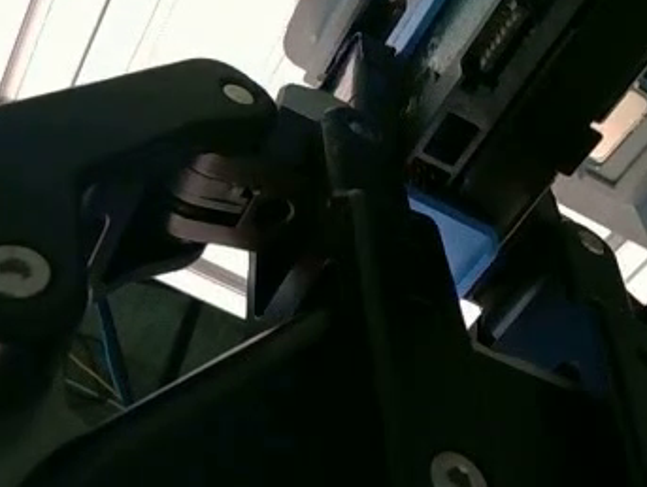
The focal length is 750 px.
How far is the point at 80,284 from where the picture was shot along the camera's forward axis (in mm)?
75

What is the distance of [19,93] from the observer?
0.965 ft

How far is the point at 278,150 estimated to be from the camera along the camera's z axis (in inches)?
4.40

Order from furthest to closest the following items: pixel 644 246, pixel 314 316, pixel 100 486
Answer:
1. pixel 644 246
2. pixel 314 316
3. pixel 100 486

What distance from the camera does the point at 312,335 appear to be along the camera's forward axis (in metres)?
0.086

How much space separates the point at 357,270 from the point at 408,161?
0.101 ft

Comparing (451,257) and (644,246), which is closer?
(451,257)

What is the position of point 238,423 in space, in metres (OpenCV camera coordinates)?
(-0.008, 0.017, 0.074)

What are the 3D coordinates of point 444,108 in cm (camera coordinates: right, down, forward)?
(1.8, -2.0, 10.8)

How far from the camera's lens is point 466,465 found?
0.071m

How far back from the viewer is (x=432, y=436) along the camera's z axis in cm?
7.2

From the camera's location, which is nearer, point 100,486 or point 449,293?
point 100,486

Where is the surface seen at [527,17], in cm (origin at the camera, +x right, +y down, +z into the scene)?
(2.9, -3.1, 10.0)

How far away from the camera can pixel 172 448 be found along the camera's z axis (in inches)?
2.72

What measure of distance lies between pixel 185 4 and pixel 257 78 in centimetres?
3.7

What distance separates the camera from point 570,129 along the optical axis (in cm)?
10.7

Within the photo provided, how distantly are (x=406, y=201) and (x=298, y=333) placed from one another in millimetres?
29

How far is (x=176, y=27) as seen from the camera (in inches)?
10.61

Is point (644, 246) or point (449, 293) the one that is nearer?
point (449, 293)

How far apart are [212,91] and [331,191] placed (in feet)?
0.077

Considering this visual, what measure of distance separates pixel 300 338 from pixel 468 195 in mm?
43

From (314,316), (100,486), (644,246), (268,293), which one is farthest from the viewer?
(644,246)
